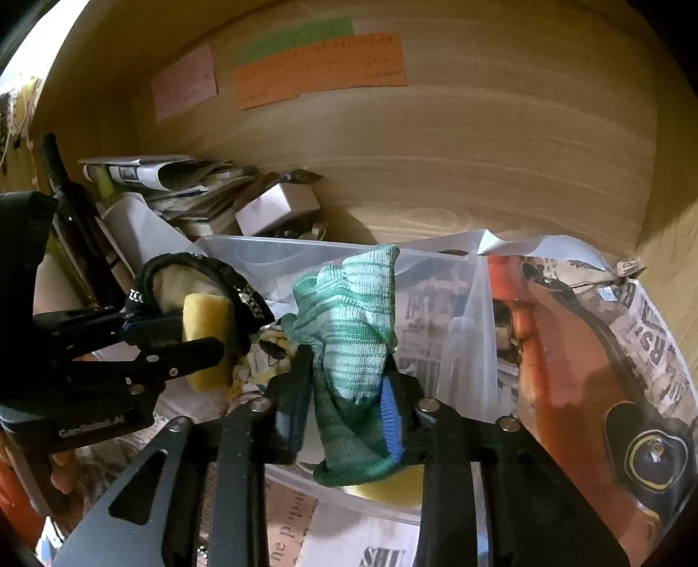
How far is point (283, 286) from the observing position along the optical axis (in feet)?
0.90

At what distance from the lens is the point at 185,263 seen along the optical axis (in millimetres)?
181

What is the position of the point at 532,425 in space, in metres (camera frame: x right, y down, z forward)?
(0.137, 0.097, 0.140)

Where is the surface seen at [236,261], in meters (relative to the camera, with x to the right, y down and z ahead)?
(-0.113, -0.032, 0.274)

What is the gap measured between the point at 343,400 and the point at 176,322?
5.40 inches

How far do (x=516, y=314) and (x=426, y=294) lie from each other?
105 mm

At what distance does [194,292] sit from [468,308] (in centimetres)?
20.7

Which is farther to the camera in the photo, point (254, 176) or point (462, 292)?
point (254, 176)

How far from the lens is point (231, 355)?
17.1cm

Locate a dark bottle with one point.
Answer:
(82, 227)

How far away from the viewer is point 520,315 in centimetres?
21.9

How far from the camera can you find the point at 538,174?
211 millimetres

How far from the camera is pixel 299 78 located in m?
0.23

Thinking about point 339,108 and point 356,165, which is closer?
point 339,108

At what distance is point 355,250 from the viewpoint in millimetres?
198

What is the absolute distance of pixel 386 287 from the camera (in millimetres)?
103

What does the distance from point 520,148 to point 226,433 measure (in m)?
0.32

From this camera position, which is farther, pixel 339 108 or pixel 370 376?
pixel 339 108
